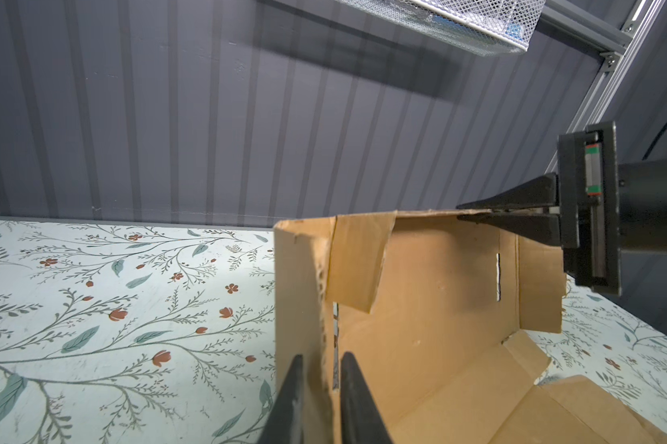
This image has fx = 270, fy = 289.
Q1. In 3D, how far are the fingertips from the paper box at (436, 307)? (in centimeters) Answer in a sentence.
A1. The paper box at (436, 307) is 17.0 centimetres away.

